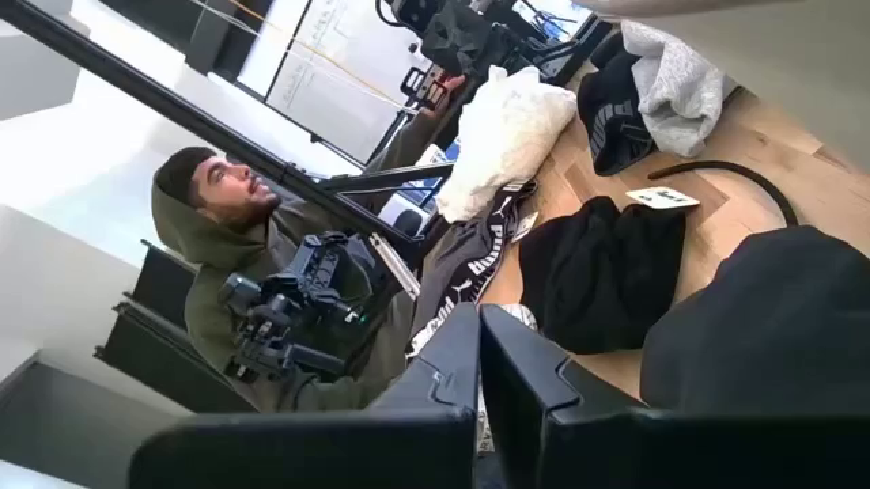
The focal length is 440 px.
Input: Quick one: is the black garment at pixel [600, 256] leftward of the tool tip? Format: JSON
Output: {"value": false}
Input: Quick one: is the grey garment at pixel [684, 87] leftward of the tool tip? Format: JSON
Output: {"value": false}
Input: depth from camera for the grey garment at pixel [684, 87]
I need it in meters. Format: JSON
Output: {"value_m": 0.31}
